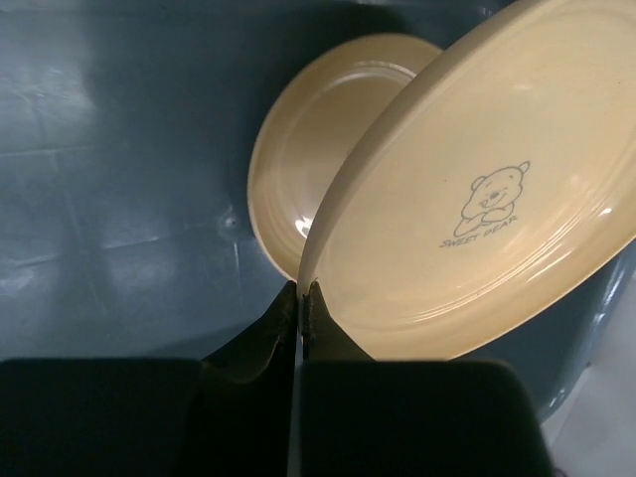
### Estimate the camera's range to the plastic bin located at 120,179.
242 millimeters.

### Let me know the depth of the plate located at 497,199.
172 millimeters.

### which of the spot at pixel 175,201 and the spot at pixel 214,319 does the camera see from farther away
The spot at pixel 214,319.

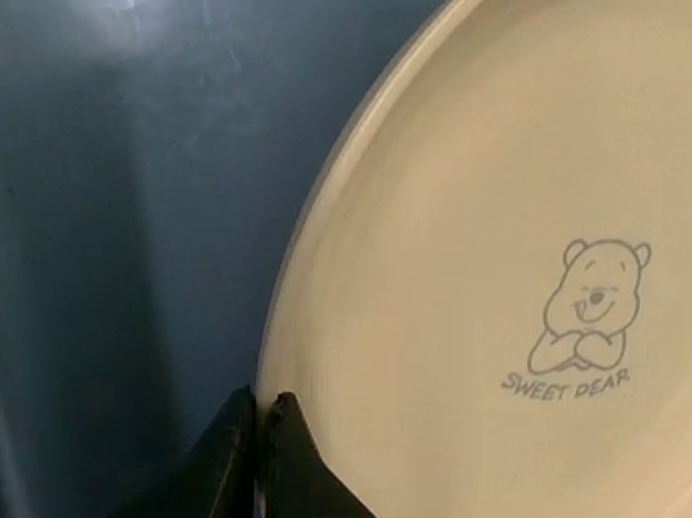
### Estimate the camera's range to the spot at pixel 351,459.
167 millimeters.

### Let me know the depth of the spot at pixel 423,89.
145 millimeters.

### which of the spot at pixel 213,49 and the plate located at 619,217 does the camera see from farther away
The spot at pixel 213,49.

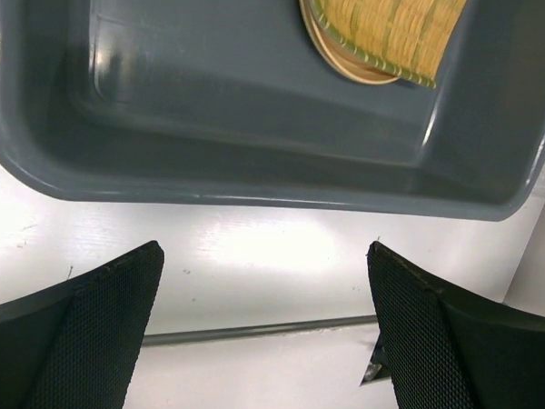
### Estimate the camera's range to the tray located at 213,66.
351 millimeters.

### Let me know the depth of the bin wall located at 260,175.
281 millimeters.

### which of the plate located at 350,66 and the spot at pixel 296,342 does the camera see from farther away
The spot at pixel 296,342.

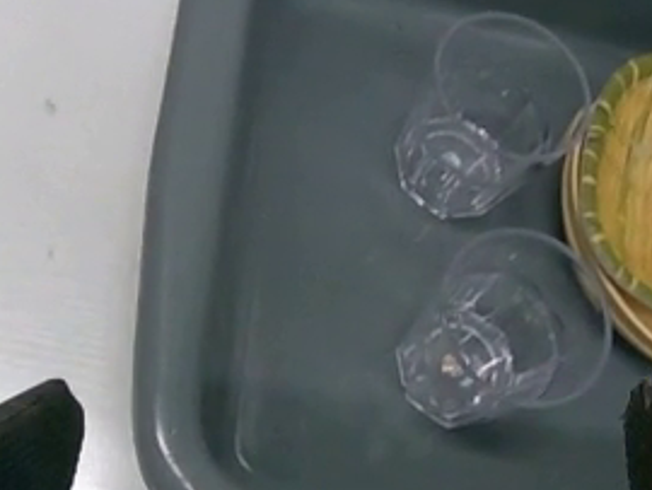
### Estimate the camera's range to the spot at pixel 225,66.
348 millimeters.

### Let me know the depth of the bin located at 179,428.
305 millimeters.

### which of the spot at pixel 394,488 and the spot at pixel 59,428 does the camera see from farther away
The spot at pixel 394,488.

